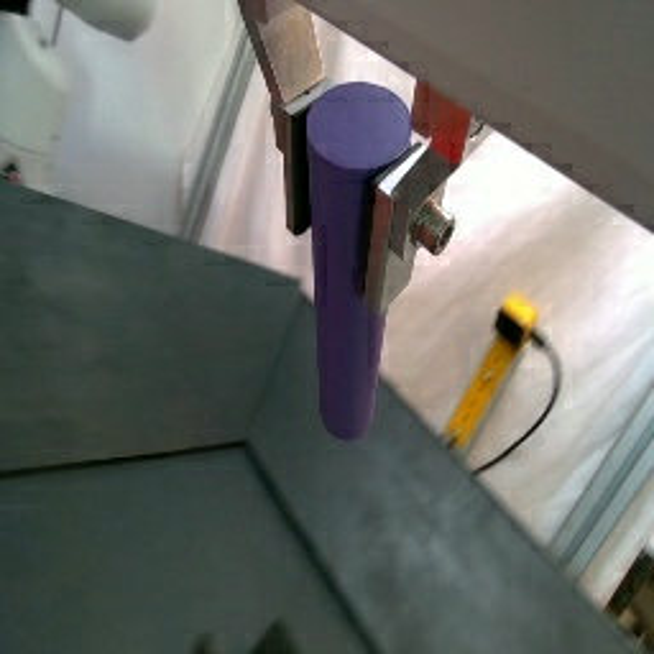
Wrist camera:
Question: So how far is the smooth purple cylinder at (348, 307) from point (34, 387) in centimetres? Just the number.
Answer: 36.5

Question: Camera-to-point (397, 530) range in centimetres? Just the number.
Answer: 49.2

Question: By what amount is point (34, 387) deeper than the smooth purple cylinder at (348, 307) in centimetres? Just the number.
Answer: 22.6

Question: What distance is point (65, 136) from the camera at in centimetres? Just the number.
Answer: 83.2

